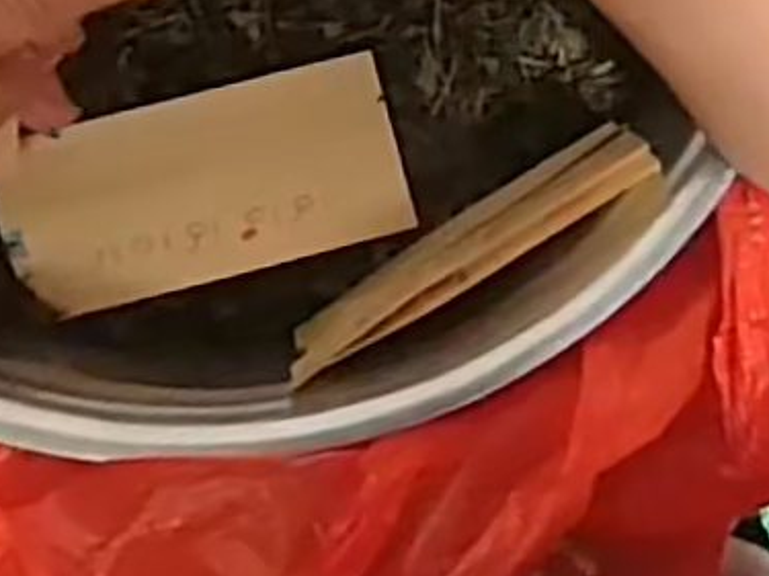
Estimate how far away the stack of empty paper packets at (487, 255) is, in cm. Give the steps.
Opposite edges: (292, 362), (650, 146)
Actual size ≈ 11.4 cm
Size in the image = sqrt((650 - 292)^2 + (362 - 146)^2) = 418 px
Focal length ≈ 1360 px
Distance = focal length * actual size / size in the image = 1360 * 11.4 / 418 = 37.1 cm
